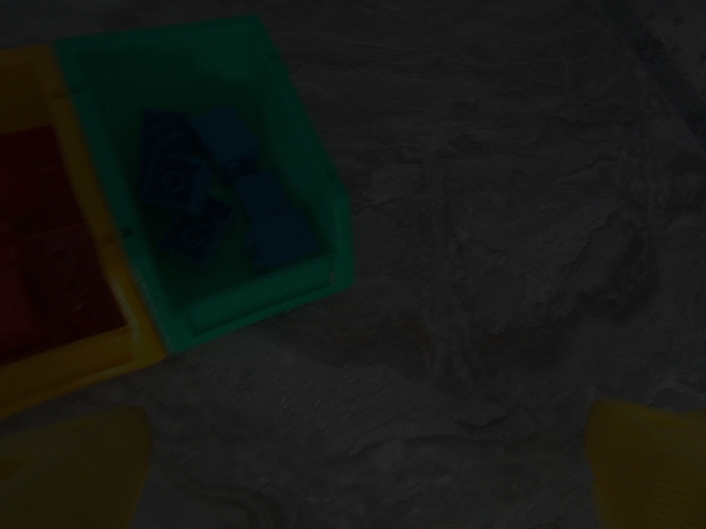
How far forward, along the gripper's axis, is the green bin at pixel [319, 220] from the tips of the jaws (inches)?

7.7

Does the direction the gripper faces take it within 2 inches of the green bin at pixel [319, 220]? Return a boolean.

True

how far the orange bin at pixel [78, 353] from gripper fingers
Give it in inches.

7.6

